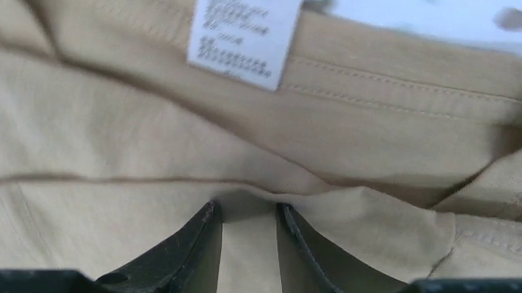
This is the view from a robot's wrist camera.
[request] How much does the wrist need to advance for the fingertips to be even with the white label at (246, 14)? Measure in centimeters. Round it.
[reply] 3 cm
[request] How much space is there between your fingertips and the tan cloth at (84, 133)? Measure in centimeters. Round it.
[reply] 7 cm
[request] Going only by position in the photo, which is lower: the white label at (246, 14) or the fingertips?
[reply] The fingertips
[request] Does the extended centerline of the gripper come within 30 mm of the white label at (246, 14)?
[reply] No
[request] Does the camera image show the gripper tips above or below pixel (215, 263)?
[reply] Above
